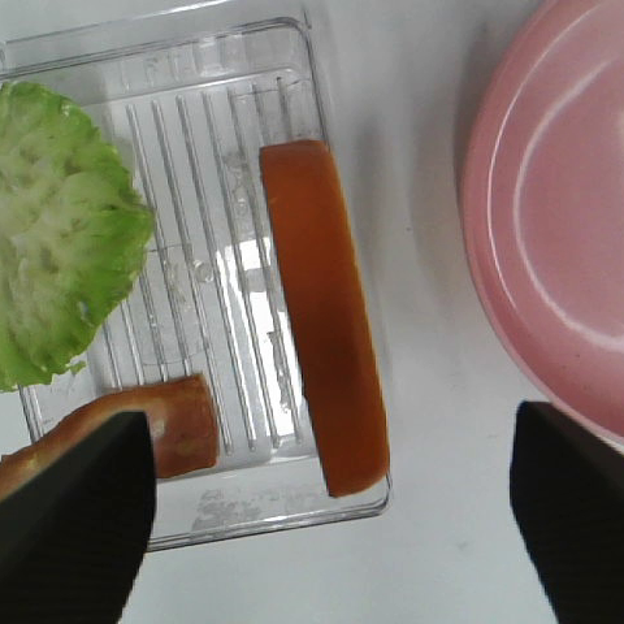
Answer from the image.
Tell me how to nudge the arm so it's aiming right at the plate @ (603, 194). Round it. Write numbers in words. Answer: Right twelve centimetres / up one centimetre.
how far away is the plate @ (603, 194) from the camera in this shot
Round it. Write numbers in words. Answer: Twenty-eight centimetres.
